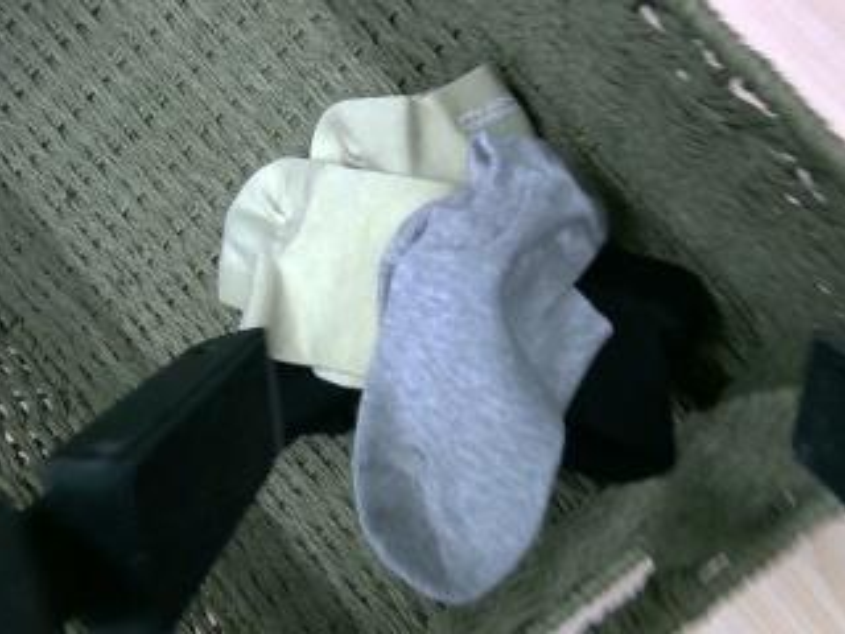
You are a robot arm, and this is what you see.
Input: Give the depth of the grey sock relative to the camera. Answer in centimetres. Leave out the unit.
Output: 18.4
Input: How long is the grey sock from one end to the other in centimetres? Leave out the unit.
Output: 13.9
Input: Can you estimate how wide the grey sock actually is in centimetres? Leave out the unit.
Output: 6.7
